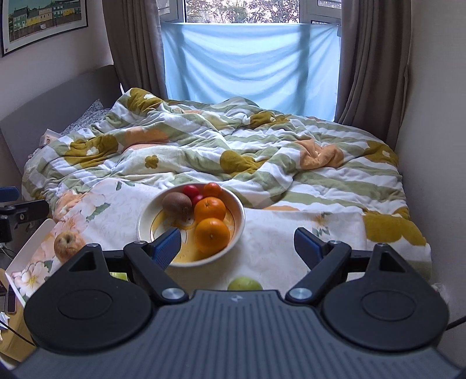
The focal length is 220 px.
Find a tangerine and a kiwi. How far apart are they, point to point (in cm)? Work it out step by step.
Tangerine: at (212, 189), depth ≈ 41.0 cm
Kiwi: at (176, 203), depth ≈ 39.3 cm
Difference across the image ≈ 7.0 cm
Depth difference = 41.0 - 39.3 = 1.7 cm
Straight-line distance = √(difference across the image² + depth difference²) = √(7.0² + 1.7²) = 7.2 cm
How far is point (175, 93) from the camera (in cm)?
164.0
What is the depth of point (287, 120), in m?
1.143
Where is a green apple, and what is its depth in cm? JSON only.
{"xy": [244, 283], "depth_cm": 26.6}
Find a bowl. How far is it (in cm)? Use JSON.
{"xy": [237, 221], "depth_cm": 38.5}
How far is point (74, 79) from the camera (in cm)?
110.5
